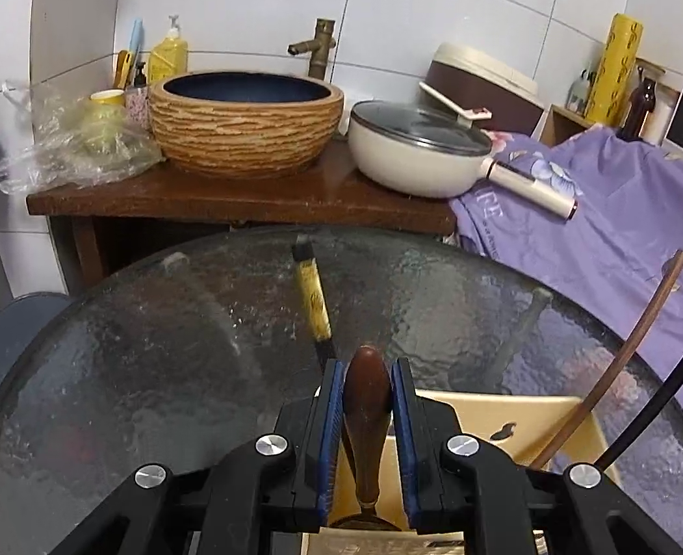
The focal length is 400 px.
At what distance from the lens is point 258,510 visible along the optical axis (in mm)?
65

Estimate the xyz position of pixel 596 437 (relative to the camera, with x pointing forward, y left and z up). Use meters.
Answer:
(0.161, -0.128, -0.083)

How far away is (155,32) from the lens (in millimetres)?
787

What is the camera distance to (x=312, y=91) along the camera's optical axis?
2.618 ft

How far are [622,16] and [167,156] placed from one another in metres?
1.220

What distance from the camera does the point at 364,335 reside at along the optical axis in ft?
1.400

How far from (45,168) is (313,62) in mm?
630

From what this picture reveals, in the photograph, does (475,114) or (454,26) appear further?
(454,26)

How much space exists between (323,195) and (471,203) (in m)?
0.284

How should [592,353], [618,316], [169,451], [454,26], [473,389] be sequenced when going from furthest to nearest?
[454,26]
[618,316]
[592,353]
[473,389]
[169,451]

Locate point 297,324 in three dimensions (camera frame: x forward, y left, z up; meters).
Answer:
(0.425, 0.047, -0.050)

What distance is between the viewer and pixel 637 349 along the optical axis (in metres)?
0.538

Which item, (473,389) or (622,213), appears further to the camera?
(622,213)

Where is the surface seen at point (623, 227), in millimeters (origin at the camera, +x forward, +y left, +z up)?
(689, -596, 104)

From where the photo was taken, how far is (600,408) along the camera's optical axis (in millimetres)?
368

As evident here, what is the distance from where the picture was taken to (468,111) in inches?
28.41

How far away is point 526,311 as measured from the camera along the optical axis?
19.80 inches

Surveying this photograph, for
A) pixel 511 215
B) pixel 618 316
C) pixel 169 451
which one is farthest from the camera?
pixel 511 215

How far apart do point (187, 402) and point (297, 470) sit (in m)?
0.284

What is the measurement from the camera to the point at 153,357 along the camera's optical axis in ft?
1.158

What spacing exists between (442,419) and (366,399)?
30 millimetres

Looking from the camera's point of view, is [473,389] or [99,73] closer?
[473,389]

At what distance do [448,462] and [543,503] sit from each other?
22 mm
